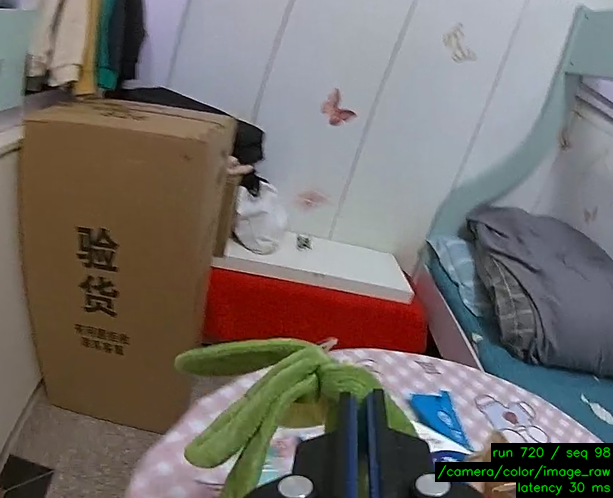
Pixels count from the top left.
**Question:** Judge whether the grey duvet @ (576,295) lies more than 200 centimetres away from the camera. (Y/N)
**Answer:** N

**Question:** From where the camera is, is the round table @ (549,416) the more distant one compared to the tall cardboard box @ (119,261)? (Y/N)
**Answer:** N

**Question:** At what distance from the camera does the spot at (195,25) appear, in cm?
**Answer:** 124.0

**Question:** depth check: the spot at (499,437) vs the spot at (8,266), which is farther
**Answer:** spot at (8,266)

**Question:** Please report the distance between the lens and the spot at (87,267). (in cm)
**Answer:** 83.3

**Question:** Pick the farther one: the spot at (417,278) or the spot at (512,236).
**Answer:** spot at (417,278)

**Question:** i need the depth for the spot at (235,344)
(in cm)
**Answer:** 14.9

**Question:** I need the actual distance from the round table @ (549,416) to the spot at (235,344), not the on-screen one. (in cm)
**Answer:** 45.4

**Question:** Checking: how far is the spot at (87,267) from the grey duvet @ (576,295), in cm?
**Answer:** 128.8

